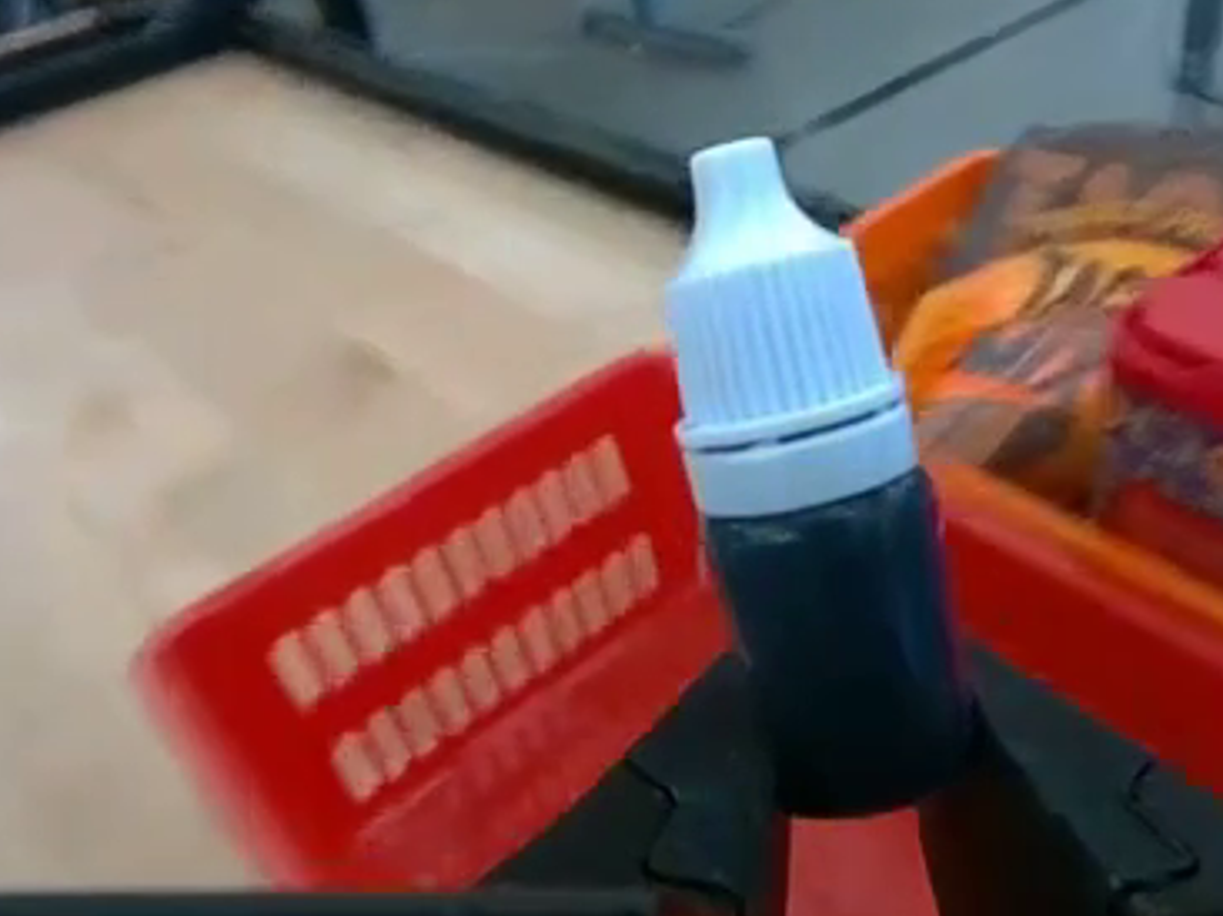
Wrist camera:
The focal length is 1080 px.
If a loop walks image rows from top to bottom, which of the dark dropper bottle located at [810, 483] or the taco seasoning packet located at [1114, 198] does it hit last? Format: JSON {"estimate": "the dark dropper bottle"}
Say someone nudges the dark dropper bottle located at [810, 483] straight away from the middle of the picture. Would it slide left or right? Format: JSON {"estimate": "right"}
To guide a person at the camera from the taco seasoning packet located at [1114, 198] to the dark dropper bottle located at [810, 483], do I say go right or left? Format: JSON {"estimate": "left"}
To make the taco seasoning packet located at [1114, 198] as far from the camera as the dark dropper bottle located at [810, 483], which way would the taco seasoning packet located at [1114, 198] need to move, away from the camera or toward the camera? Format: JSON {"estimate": "toward the camera"}
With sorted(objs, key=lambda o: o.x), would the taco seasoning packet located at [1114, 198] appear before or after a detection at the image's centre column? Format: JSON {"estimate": "after"}
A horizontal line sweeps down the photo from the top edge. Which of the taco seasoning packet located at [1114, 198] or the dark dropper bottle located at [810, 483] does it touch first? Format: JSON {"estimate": "the taco seasoning packet"}
